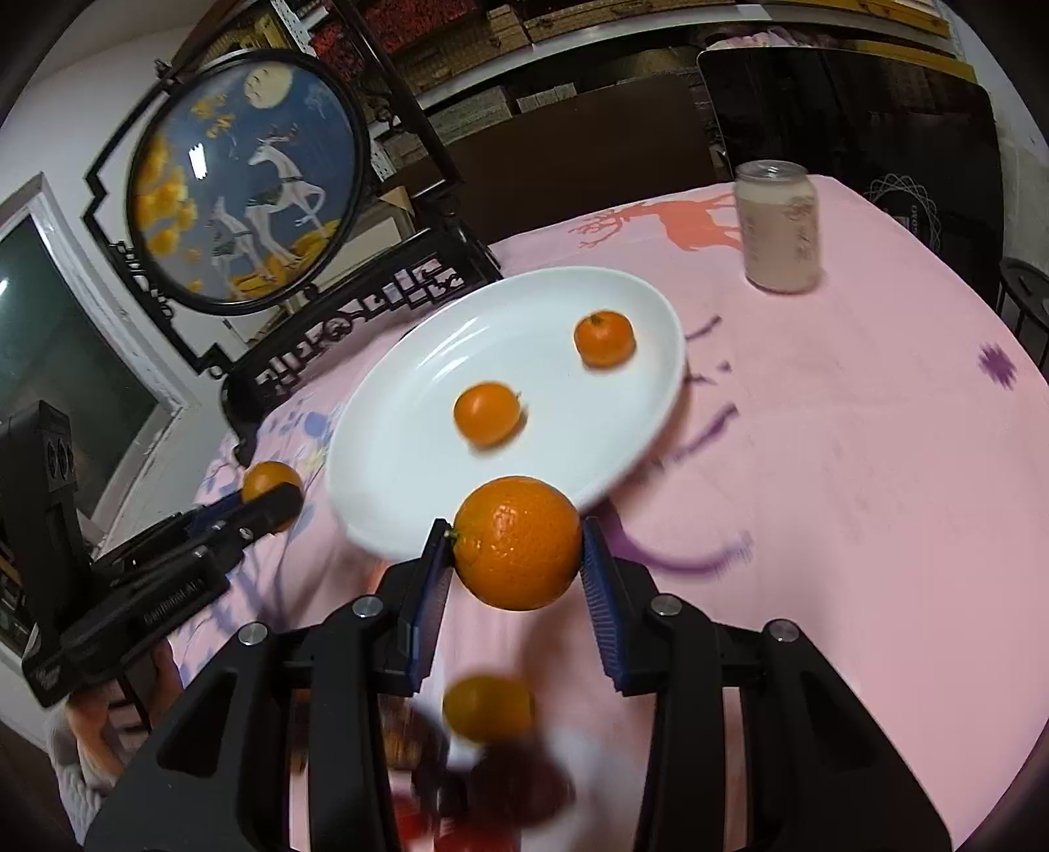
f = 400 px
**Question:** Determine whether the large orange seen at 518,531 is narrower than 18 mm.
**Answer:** No

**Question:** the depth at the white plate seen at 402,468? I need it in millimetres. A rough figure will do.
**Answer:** 277 mm

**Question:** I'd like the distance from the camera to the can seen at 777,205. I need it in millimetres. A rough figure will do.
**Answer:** 194 mm

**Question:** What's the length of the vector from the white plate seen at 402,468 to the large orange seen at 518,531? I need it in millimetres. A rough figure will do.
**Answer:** 190 mm

